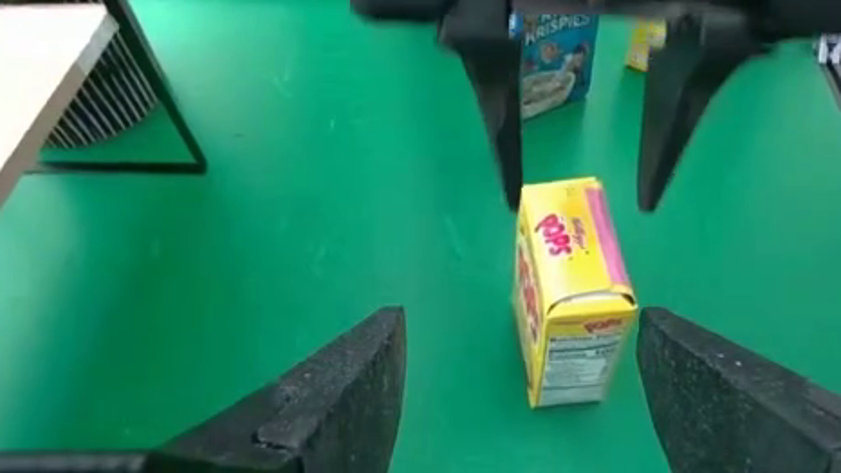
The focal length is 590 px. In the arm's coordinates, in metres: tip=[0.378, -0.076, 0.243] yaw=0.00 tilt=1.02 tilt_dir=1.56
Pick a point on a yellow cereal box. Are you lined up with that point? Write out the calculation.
Yellow cereal box: pixel (571, 289)
Spot straight below the gripper: below the image
Offset right in the image ≈ 0.033 m
Offset up in the image ≈ 0.081 m
Image right, in the arm's axes = (cos(yaw), sin(yaw)) = (cos(0.00), sin(0.00)) = (1.000, 0.000)
Image up, in the arm's axes = (-sin(yaw), cos(yaw)) = (0.000, 1.000)
Move = offset right × image right + offset up × image up = 0.033 × (1.000, 0.000) + 0.081 × (0.000, 1.000) = (0.033, 0.081) m
New position = tip + move = (0.378, -0.076) + (0.033, 0.081) = (0.411, 0.005) m
Length of the move = √(0.033² + 0.081²) = 0.087 m
Lined up (within 0.02 m)? 0.087 ≥ 0.02, so no
